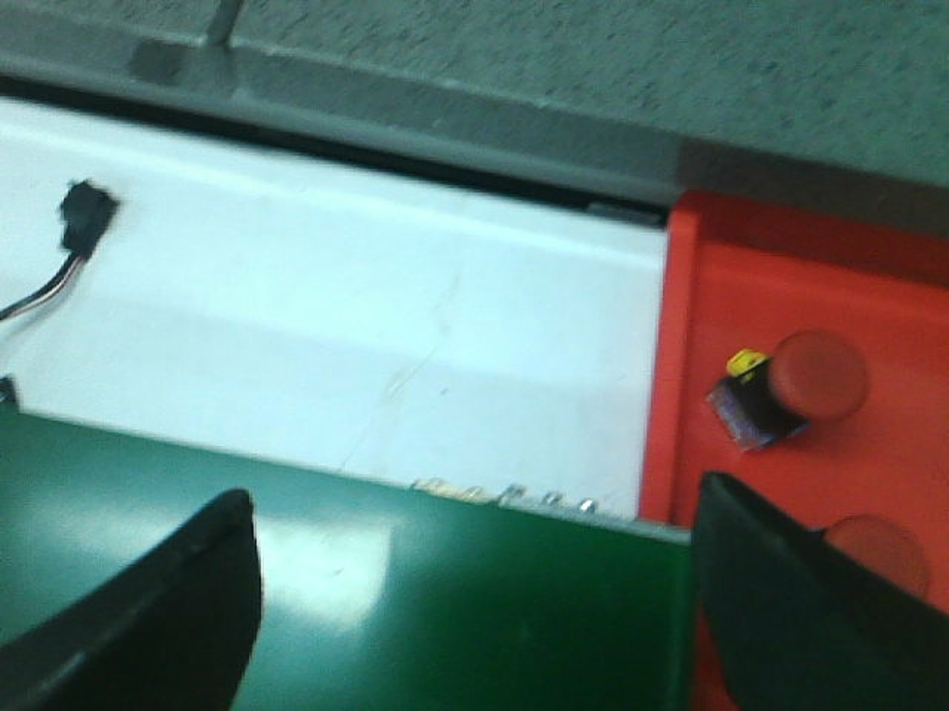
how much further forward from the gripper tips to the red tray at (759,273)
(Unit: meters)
0.277 m
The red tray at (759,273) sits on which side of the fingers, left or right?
right
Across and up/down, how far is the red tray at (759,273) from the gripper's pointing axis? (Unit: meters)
right 0.148 m; down 0.033 m
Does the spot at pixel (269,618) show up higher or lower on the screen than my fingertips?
lower
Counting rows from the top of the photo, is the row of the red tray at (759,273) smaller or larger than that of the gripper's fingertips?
smaller
